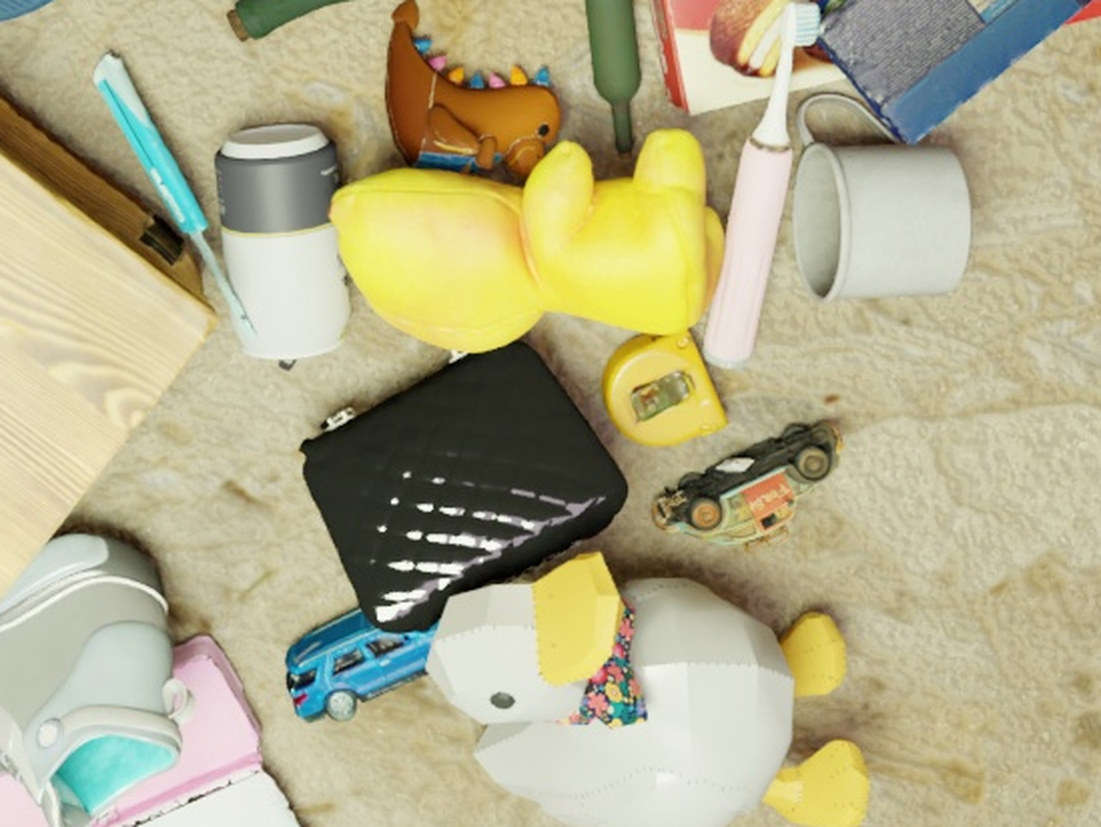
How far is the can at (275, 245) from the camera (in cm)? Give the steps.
Edge pixels: (267, 124), (289, 367)
Physical size: about 12.9 cm
Size in the image = sqrt((289 - 267)^2 + (367 - 124)^2) = 244 px
Focal length: about 1840 px
Depth = focal length * physical size / size in the image = 1840 * 12.9 / 244 = 97.3 cm
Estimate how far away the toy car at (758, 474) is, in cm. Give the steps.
Edge pixels: (657, 526), (842, 438)
Physical size: about 11.3 cm
Size in the image = sqrt((842 - 657)^2 + (526 - 438)^2) = 205 px
Depth = focal length * physical size / size in the image = 1840 * 11.3 / 205 = 101.4 cm
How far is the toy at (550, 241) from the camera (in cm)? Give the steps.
Edge pixels: (346, 270), (720, 226)
Physical size: about 19.2 cm
Size in the image = sqrt((720 - 346)^2 + (270 - 226)^2) = 377 px
Depth = focal length * physical size / size in the image = 1840 * 19.2 / 377 = 93.7 cm
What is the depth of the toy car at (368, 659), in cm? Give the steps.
Edge pixels: (294, 712), (432, 630)
Physical size: about 9.0 cm
Size in the image = sqrt((432 - 294)^2 + (712 - 630)^2) = 161 px
Depth = focal length * physical size / size in the image = 1840 * 9.0 / 161 = 102.9 cm
